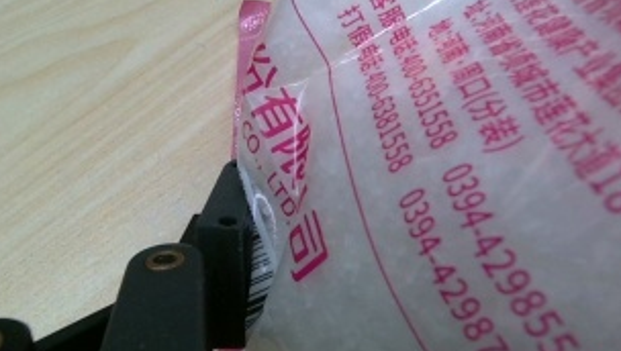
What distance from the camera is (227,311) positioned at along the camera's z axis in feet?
0.248

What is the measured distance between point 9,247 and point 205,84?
0.074 meters

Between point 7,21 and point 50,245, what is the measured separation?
105 mm

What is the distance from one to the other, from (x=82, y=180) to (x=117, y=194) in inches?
0.50

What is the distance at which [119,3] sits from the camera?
17.4cm

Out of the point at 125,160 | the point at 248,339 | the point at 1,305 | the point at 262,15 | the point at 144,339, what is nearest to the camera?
the point at 144,339

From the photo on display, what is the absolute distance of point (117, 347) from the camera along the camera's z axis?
5.2 centimetres

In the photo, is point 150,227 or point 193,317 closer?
point 193,317

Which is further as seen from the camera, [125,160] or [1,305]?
[125,160]

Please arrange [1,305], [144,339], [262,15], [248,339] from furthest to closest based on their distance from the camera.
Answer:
[262,15]
[1,305]
[248,339]
[144,339]

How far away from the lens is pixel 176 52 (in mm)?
157

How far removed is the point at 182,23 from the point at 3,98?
0.215ft

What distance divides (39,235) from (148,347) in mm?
87

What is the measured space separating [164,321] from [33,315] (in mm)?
74

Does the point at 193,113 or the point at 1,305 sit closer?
the point at 1,305

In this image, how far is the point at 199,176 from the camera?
0.128 m

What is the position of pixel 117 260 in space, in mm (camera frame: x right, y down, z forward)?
(-50, 22, 115)

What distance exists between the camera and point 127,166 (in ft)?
0.431

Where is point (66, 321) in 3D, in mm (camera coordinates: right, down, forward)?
(-60, 36, 107)

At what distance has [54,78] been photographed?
153 millimetres

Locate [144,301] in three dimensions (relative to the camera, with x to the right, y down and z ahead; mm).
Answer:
(-23, 17, 60)

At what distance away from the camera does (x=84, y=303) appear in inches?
4.32

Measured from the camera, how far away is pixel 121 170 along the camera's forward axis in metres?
0.131
